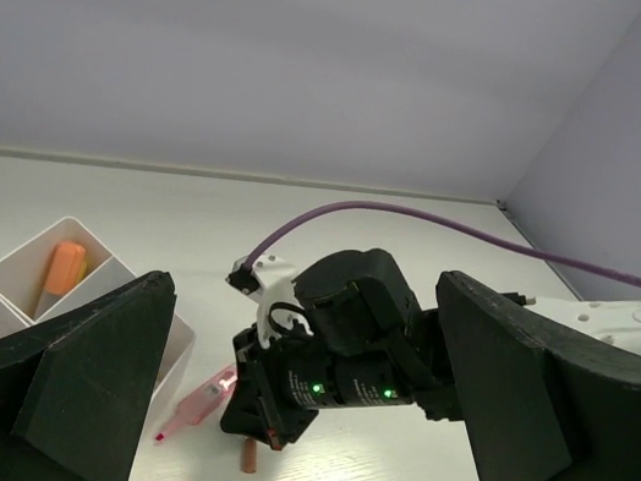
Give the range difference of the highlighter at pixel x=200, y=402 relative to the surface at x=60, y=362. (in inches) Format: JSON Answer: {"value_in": 14.6}
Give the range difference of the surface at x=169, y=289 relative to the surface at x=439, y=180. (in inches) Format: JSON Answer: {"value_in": -33.2}
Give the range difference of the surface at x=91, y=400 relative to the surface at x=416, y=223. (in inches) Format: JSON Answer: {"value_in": -30.6}
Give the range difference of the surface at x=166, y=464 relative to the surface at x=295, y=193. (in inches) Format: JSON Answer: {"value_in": -15.0}
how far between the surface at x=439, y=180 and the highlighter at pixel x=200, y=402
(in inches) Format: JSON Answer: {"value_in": 27.6}
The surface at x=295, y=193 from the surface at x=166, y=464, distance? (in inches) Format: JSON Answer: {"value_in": 18.8}
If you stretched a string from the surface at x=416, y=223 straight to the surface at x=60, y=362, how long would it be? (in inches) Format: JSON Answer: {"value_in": 32.4}
